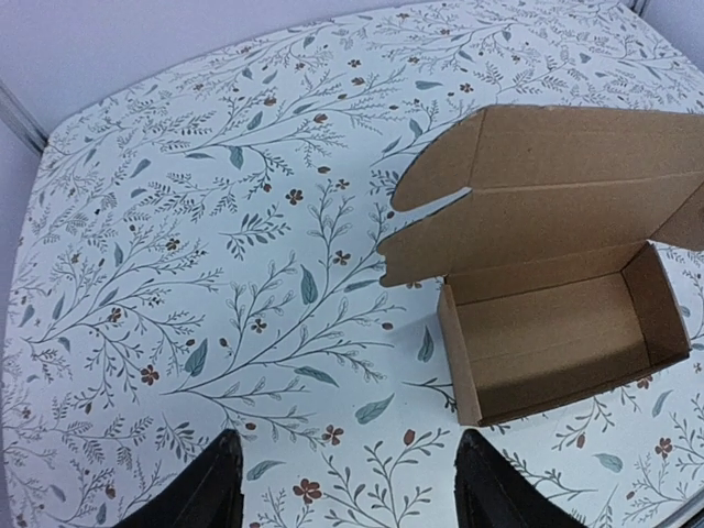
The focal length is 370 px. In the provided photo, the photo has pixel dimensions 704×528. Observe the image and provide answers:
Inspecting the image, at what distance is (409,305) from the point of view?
0.285 metres

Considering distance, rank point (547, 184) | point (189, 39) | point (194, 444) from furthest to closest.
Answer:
1. point (189, 39)
2. point (194, 444)
3. point (547, 184)

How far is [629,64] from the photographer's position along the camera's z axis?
398mm

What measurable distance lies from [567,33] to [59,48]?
0.770 metres

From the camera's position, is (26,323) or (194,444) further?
(26,323)

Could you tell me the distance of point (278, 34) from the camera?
1.589 ft

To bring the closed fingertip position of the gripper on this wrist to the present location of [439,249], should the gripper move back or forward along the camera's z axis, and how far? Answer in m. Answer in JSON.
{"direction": "forward", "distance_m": 0.113}

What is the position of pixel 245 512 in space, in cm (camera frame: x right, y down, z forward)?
(-7.6, 18.7, 22.6)

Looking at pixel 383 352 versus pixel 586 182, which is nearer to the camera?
pixel 586 182

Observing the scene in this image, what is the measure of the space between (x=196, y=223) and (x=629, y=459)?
436 mm

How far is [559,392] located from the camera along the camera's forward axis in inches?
9.44

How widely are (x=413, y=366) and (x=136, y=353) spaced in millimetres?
238

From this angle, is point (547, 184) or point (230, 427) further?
point (230, 427)

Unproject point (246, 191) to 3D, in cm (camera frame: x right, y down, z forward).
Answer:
(-9.9, -6.5, 35.3)

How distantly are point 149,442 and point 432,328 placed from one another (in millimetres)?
251

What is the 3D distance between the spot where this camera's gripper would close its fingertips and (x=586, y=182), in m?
0.167

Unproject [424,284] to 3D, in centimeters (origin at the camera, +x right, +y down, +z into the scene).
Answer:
(5.9, 2.0, 29.1)

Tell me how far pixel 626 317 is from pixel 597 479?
0.135m

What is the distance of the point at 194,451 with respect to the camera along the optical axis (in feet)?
0.821

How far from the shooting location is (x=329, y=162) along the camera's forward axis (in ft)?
1.171

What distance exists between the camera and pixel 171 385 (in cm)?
27.6

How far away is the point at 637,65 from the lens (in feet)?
1.305

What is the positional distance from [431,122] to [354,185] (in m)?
0.113

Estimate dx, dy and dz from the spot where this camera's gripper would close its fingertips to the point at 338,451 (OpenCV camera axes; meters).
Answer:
(-0.008, 0.085, 0.150)

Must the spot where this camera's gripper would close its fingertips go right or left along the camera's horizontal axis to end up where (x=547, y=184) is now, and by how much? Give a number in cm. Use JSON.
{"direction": "right", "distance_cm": 9.6}

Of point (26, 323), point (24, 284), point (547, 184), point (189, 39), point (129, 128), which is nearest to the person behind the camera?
point (547, 184)

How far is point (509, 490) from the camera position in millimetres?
62
